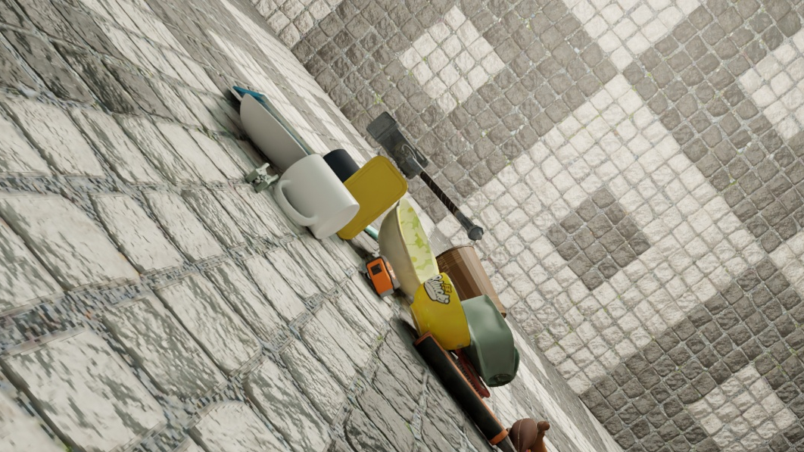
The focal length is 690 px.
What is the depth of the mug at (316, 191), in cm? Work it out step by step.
Endpoints: (289, 167), (339, 230)
True size: about 10.9 cm
Size in the image = sqrt((339 - 289)^2 + (230 - 167)^2) = 80 px
Distance = focal length * true size / size in the image = 690 * 10.9 / 80 = 94.0 cm
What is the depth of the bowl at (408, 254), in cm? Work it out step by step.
Endpoints: (404, 197), (412, 299)
True size: about 17.7 cm
Size in the image = sqrt((412 - 404)^2 + (299 - 197)^2) = 102 px
Distance = focal length * true size / size in the image = 690 * 17.7 / 102 = 119.7 cm
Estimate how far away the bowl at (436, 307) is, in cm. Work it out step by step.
Endpoints: (427, 278), (453, 350)
True size: about 11.5 cm
Size in the image = sqrt((453 - 427)^2 + (350 - 278)^2) = 77 px
Distance = focal length * true size / size in the image = 690 * 11.5 / 77 = 103.1 cm
